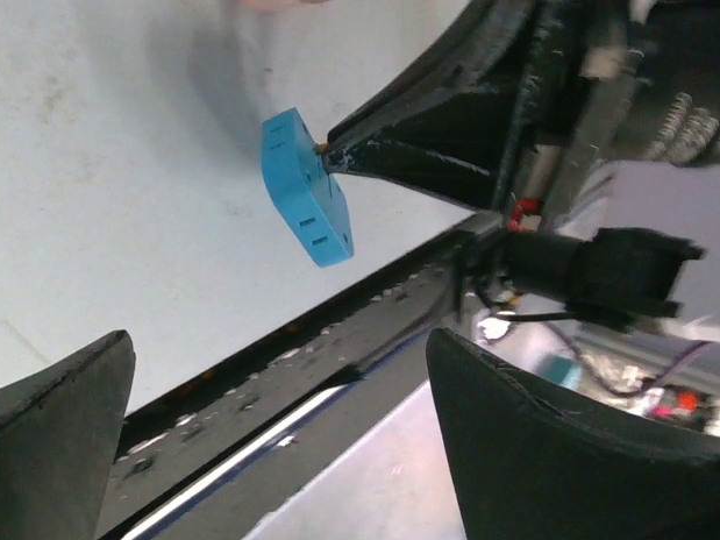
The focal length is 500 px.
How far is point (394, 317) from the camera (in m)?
0.390
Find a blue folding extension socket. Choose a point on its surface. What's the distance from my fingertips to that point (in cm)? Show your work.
Where the fingertips would meet: at (277, 340), depth ≈ 14.9 cm
Blue folding extension socket: at (305, 191), depth ≈ 20.2 cm
Ahead = object depth − fingertip depth = 20.2 − 14.9 = 5.3 cm
Right of the fingertips ≈ 1.0 cm
Down from the fingertips ≈ -5.4 cm
Distance = √(ahead² + right² + down²) = √(5.3² + 1.0² + (-5.4)²) = 7.6 cm
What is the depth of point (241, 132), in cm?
24.5
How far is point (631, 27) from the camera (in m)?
0.132
